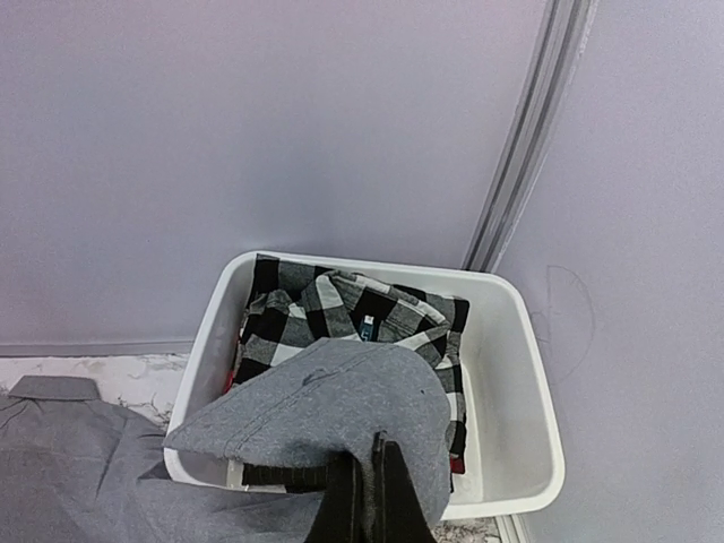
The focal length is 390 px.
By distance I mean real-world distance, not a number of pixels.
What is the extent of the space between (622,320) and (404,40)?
1.057 ft

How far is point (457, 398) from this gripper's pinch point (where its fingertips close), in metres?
0.343

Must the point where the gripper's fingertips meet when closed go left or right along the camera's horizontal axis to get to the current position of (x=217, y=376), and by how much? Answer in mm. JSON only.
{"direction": "left", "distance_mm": 139}

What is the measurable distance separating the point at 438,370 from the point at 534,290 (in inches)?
5.86

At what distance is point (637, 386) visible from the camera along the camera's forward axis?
0.885ft

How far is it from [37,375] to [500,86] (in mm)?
738

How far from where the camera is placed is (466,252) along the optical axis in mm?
522

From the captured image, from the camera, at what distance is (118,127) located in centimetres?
31.0

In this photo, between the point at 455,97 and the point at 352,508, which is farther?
the point at 455,97

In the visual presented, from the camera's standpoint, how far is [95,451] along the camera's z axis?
38.8 cm

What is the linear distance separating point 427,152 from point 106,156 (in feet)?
1.099

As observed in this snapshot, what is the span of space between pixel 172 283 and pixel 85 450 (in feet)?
0.850

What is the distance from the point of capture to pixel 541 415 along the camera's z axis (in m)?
0.330

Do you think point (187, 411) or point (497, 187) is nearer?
point (187, 411)

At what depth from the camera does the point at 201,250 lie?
1.422 feet

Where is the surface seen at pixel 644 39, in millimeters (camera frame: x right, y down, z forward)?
(247, -194, 225)

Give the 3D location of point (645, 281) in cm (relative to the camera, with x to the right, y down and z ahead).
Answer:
(24.8, 1.0, 26.6)

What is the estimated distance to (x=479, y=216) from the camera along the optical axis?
1.581ft

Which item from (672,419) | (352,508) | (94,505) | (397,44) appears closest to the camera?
(352,508)

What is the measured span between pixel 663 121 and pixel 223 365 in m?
0.472

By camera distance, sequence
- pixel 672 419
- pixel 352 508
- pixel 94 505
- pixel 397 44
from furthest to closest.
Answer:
pixel 94 505 → pixel 397 44 → pixel 672 419 → pixel 352 508

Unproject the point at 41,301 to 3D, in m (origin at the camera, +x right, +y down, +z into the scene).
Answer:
(-0.443, 0.046, 0.431)

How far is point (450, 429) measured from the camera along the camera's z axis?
1.235 feet

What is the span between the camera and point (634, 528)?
9.39 inches

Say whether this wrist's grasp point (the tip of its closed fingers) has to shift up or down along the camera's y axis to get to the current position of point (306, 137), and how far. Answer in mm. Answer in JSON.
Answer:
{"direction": "up", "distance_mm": 180}

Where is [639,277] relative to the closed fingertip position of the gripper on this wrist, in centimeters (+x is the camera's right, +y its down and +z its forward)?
(24.5, -4.4, 17.9)

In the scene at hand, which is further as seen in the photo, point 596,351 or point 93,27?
point 596,351
